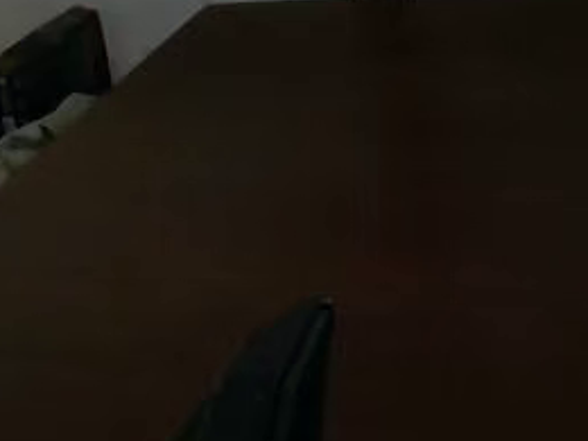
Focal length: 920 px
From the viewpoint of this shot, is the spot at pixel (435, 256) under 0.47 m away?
Yes.
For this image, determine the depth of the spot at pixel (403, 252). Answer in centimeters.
34.7 cm.
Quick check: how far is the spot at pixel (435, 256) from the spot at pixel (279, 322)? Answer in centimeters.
24.0 cm.
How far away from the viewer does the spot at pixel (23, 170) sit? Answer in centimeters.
49.0 cm.
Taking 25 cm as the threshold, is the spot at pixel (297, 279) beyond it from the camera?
Yes.
